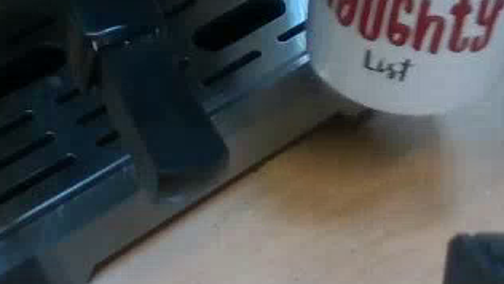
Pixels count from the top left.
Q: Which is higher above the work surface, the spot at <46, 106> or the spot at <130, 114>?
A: The spot at <130, 114>
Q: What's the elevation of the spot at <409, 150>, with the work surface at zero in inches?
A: 0.0 inches
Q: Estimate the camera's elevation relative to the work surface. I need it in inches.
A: 15.0 inches
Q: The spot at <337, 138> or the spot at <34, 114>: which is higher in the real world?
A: The spot at <34, 114>
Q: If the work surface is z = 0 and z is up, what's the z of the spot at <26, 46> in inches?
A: 2.1 inches
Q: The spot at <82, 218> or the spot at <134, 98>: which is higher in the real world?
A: The spot at <134, 98>
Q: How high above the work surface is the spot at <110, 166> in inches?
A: 2.2 inches
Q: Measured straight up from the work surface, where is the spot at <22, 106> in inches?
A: 2.2 inches
